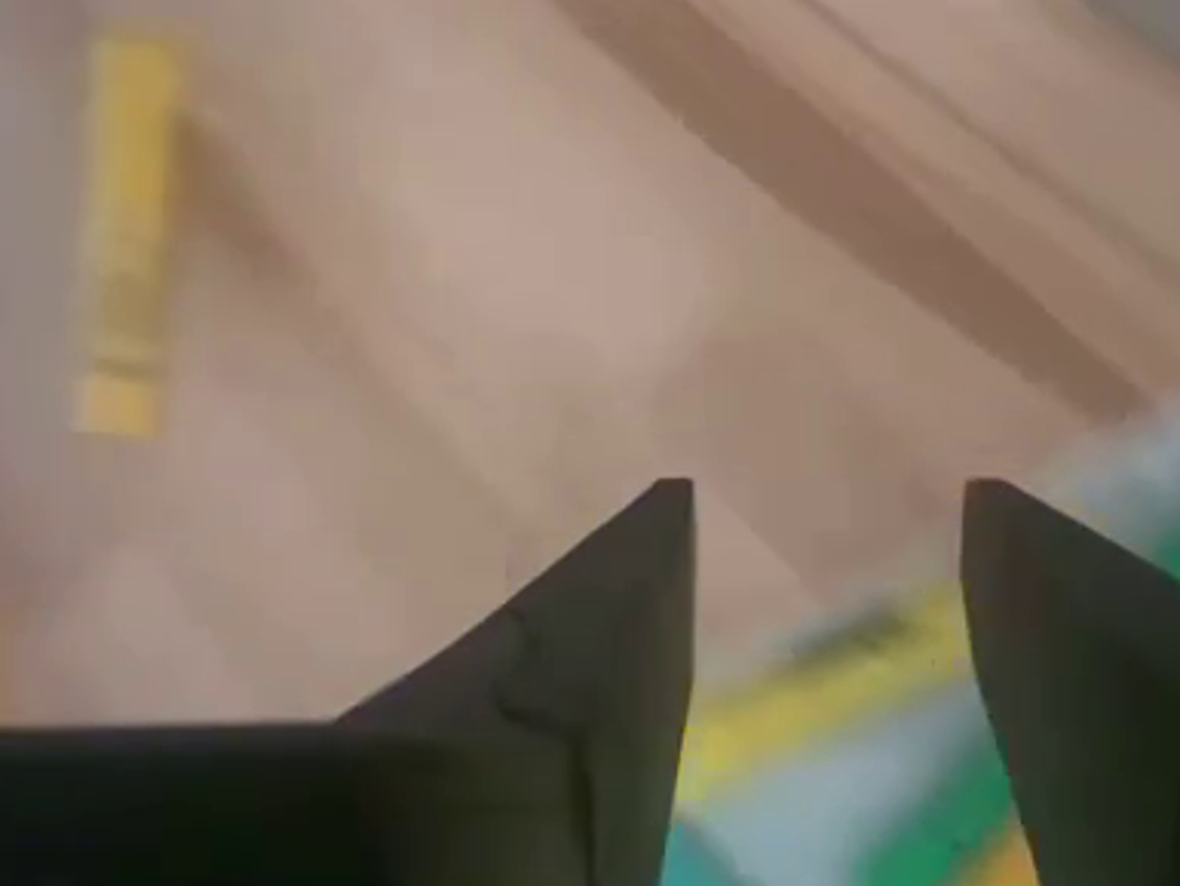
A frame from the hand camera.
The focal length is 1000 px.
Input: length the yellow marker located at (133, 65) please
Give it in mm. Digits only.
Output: 136
